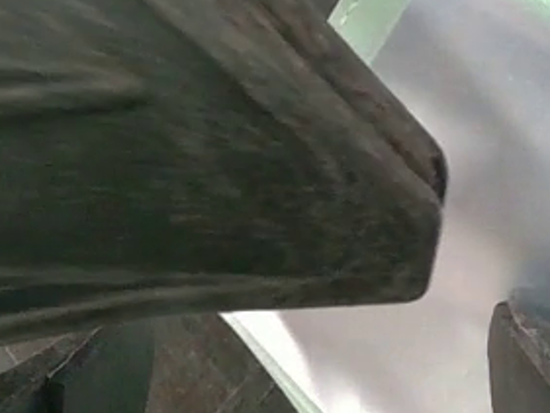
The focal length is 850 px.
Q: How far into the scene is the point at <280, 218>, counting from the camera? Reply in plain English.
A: 8 cm or so.
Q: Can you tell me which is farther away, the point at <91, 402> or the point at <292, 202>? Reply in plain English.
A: I think the point at <91, 402>.
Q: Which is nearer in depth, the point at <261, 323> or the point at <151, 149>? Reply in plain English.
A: I'd say the point at <151, 149>.
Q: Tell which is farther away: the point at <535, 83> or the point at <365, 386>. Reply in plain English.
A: The point at <365, 386> is farther.
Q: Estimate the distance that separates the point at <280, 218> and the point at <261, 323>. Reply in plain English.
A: They're about 11 cm apart.
